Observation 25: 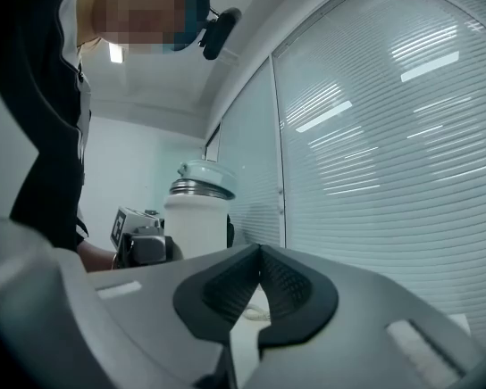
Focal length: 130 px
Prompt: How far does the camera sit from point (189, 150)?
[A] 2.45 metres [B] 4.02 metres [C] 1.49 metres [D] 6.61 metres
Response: A

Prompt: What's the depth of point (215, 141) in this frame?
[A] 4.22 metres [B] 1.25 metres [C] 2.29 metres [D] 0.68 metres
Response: C

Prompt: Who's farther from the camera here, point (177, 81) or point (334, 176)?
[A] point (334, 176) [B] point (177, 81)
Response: B

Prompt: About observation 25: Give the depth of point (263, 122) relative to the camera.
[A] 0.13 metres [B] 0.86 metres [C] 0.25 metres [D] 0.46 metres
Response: B

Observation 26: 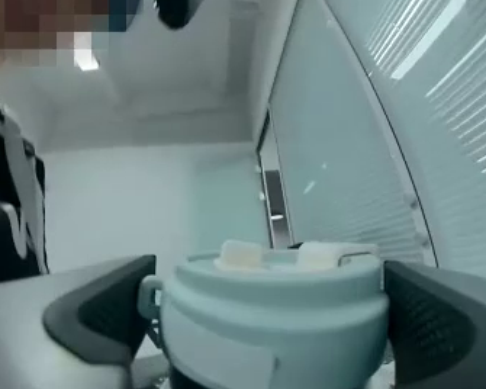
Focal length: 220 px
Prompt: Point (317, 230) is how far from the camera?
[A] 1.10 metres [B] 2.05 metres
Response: A

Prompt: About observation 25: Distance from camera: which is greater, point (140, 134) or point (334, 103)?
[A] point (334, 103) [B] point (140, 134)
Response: B

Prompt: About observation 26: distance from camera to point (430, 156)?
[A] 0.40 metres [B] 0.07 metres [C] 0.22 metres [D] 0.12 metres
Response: A

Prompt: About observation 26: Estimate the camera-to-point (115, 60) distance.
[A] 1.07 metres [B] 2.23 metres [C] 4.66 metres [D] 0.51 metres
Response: B

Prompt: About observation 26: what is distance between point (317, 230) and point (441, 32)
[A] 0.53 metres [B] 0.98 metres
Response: B

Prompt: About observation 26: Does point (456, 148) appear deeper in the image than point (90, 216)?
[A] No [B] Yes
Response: A

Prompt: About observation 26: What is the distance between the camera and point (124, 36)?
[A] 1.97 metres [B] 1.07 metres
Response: A

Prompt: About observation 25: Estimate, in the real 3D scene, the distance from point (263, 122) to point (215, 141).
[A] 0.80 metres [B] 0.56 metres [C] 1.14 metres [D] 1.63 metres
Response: D

